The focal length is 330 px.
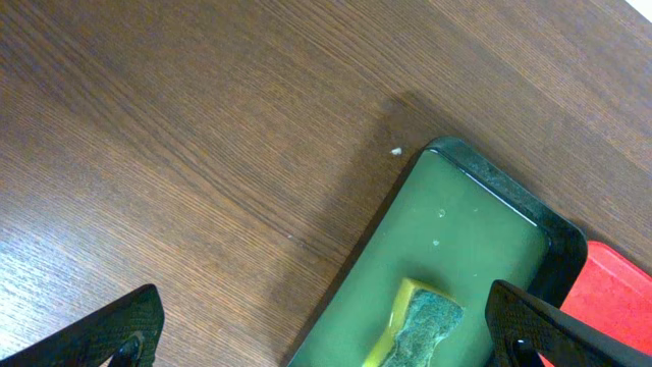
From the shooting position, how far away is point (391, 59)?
31.8 centimetres

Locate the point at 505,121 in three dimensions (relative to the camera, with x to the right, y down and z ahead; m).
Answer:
(0.183, -0.064, 0.336)

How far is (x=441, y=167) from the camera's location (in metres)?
0.319

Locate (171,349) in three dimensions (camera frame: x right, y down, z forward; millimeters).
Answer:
(-132, 140, 279)

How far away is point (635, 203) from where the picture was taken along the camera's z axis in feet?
1.179

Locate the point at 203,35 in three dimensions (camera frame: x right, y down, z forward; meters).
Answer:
(-0.109, -0.132, 0.290)

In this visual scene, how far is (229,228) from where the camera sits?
0.289 m

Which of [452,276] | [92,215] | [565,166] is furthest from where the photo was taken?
[565,166]

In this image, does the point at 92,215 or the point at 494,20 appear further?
the point at 494,20

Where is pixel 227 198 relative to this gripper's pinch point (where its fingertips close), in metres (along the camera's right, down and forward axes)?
(-0.086, -0.022, 0.194)

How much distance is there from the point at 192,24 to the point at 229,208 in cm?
16.5

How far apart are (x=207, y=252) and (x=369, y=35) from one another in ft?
0.818

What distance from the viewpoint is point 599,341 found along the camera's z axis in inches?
2.55

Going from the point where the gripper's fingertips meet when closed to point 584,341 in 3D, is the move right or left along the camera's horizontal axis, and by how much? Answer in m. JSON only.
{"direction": "right", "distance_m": 0.051}

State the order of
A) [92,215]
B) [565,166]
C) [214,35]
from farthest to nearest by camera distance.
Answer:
1. [565,166]
2. [214,35]
3. [92,215]

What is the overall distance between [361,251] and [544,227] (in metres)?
0.188

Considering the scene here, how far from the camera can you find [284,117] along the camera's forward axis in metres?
0.300

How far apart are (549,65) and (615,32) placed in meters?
0.094

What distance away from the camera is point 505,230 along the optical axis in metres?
0.329

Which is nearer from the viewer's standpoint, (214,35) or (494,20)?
(214,35)

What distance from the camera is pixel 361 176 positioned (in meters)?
0.310

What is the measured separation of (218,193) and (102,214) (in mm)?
95

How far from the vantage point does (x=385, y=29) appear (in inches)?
12.53

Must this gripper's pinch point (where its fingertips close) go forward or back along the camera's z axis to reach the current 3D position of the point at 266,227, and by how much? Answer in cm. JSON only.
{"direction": "forward", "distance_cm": 19.9}

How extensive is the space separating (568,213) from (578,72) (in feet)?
0.498

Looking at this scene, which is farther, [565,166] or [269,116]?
[565,166]

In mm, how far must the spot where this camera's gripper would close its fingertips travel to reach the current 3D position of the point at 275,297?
214
